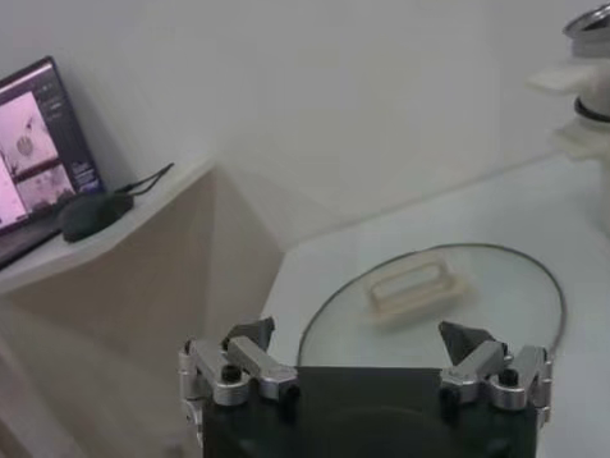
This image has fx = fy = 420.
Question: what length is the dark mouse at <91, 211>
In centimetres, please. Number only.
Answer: 8.9

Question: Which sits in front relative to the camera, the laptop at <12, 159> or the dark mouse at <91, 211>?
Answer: dark mouse

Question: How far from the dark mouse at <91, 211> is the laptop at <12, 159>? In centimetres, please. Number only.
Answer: 37.6

